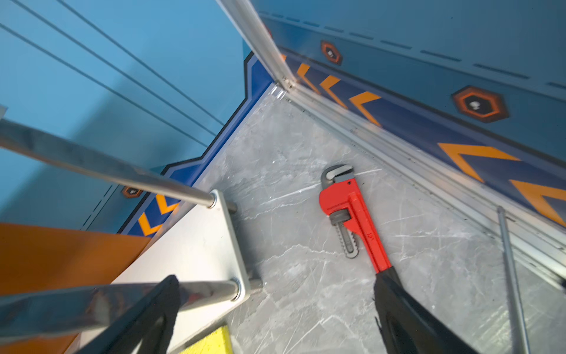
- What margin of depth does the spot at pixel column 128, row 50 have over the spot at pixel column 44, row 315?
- 8.6 inches
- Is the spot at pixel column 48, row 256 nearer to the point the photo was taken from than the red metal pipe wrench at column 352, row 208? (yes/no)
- No
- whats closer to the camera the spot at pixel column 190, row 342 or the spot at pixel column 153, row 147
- The spot at pixel column 190, row 342
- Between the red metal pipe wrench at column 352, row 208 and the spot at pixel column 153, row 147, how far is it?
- 18.0 inches
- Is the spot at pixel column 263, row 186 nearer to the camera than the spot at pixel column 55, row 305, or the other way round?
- The spot at pixel column 55, row 305
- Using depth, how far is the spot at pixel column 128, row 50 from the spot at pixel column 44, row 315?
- 15.1 inches
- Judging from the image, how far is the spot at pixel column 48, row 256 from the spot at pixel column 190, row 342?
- 15.9 inches
